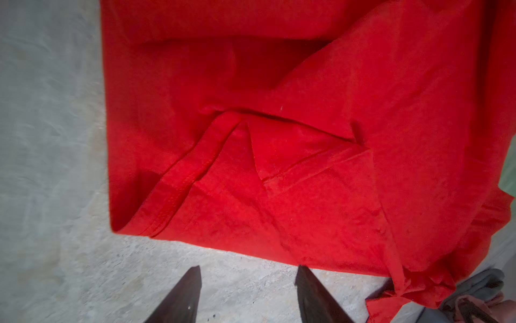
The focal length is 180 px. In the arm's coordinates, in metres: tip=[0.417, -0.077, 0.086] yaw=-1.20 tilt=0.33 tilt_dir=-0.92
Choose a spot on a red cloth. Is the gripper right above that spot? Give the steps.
Red cloth: at (309, 138)
Spot straight below the gripper: (222, 197)
Error right in the picture ≈ 0.078 m
Error up in the picture ≈ 0.047 m
Picture right, in the arm's axes = (cos(yaw), sin(yaw)) = (cos(-1.20), sin(-1.20)) = (0.362, -0.932)
Picture up, in the arm's axes = (-sin(yaw), cos(yaw)) = (0.932, 0.362)
Move = error right × picture right + error up × picture up = 0.078 × (0.362, -0.932) + 0.047 × (0.932, 0.362) = (0.072, -0.056) m
New position = tip + move = (0.417, -0.077) + (0.072, -0.056) = (0.489, -0.133) m
Distance to move = √(0.072² + (-0.056)²) = 0.091 m
Lined up (within 0.02 m)? 0.091 ≥ 0.02, so no
